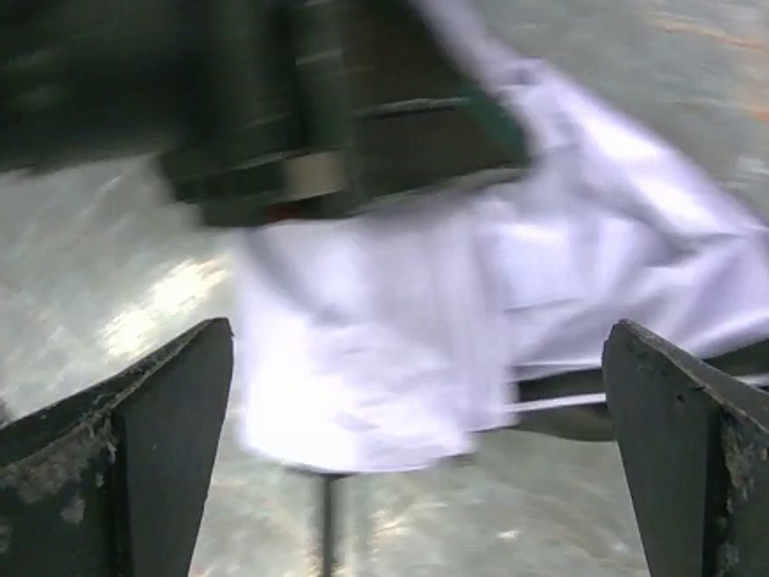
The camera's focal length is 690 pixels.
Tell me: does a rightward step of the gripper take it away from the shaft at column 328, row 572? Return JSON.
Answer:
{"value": true}
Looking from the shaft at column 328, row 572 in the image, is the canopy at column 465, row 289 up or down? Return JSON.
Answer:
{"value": "up"}
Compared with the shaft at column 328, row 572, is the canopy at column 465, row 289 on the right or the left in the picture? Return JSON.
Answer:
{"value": "right"}
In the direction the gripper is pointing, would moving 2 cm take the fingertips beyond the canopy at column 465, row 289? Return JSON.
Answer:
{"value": false}
